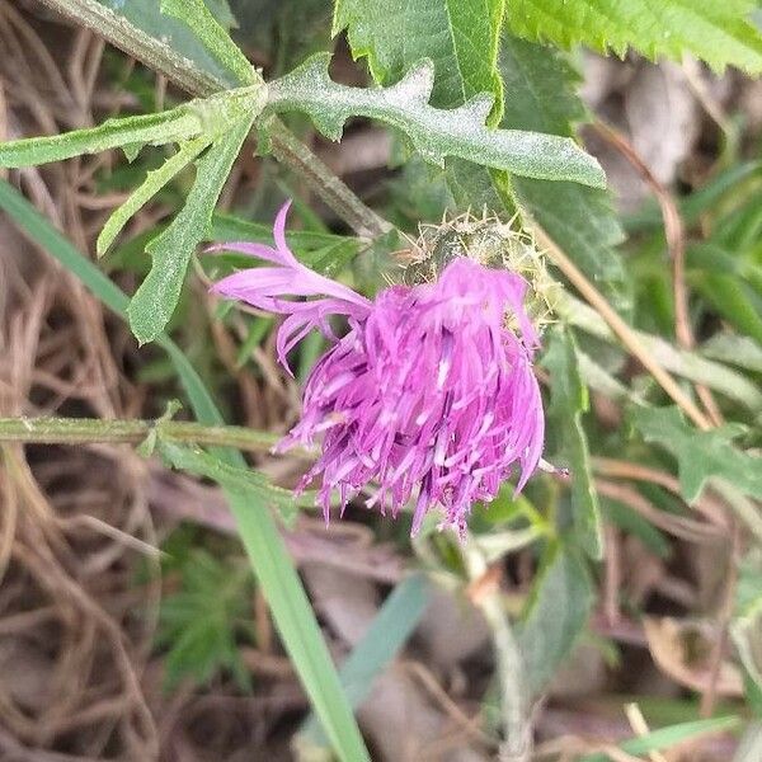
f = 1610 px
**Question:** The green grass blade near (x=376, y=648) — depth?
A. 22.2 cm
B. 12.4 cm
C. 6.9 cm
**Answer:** A. 22.2 cm

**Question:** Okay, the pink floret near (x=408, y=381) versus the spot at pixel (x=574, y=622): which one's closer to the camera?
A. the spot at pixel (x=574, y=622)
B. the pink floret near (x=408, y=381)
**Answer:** B. the pink floret near (x=408, y=381)

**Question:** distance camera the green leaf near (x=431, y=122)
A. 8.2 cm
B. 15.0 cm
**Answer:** B. 15.0 cm

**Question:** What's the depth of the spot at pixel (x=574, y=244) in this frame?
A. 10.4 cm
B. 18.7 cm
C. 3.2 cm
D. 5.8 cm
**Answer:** B. 18.7 cm

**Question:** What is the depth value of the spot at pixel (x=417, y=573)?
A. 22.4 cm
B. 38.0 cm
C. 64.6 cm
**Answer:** A. 22.4 cm

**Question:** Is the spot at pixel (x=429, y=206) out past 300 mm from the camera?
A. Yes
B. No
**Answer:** B. No

